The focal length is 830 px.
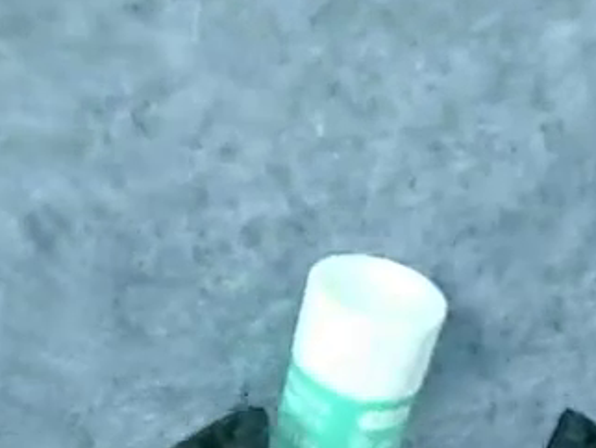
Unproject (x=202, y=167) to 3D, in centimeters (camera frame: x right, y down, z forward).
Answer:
(-1.3, -0.8, 11.9)

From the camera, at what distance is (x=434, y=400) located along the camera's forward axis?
133 millimetres

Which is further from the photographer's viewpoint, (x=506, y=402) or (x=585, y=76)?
(x=506, y=402)

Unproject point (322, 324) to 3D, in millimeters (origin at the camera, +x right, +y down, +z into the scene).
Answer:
(3, 13, 111)

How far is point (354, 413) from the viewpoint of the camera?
0.366 feet

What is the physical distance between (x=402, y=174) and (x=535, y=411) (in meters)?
0.047

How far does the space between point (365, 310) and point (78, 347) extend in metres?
0.049

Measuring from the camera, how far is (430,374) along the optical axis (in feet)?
0.430

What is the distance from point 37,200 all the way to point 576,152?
3.01 inches

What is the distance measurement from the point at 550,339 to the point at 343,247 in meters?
0.036

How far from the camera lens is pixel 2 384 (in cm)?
13.3

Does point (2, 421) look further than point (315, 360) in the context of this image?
Yes

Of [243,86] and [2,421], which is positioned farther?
[2,421]

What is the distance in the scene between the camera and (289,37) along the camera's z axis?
4.39 inches

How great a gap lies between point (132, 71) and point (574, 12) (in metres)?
0.059

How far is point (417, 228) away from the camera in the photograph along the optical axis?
0.121 meters

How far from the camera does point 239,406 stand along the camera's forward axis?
13.4 cm

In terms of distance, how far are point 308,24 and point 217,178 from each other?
2.5cm

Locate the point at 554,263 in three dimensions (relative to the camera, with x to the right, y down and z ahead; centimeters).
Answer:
(3.8, 0.6, 12.3)

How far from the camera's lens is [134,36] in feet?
0.368

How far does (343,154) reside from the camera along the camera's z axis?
117mm
